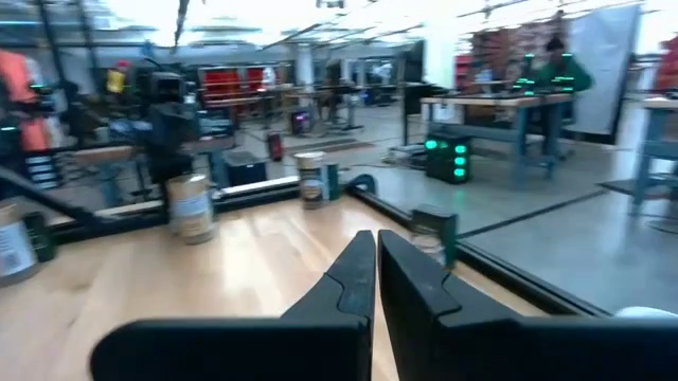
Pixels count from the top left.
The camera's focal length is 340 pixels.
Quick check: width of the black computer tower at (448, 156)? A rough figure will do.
Approximately 18 inches
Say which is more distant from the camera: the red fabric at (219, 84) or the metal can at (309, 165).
The red fabric
